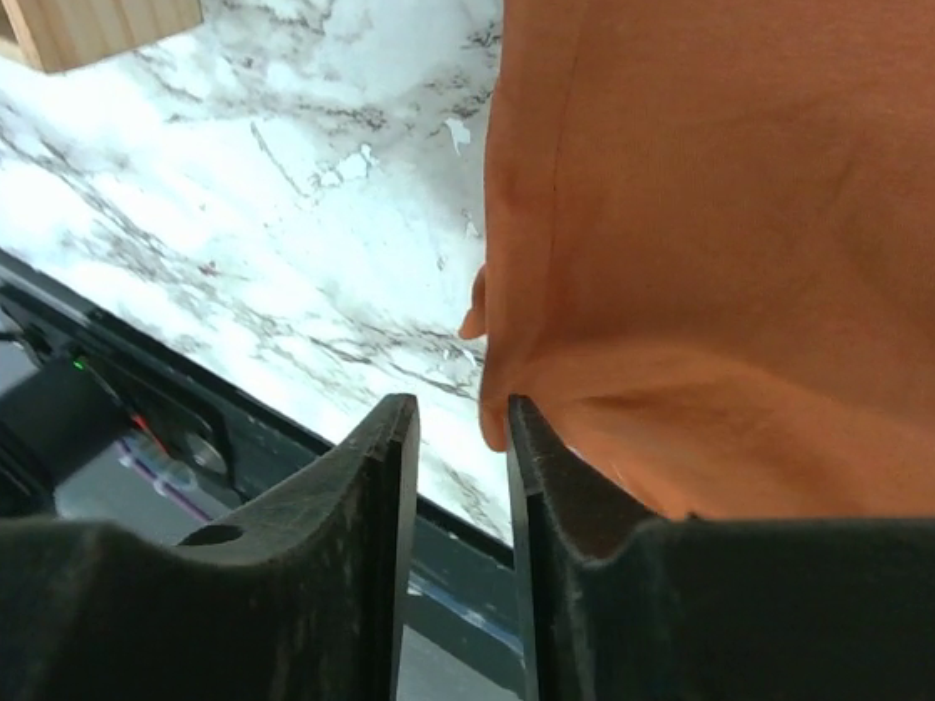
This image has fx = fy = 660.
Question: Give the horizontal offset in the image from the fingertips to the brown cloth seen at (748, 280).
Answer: Centering the tool tip on the brown cloth calls for a sideways translation of 61 mm right.

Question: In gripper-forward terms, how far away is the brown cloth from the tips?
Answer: The axial distance from the jaws to the brown cloth is 15 mm.

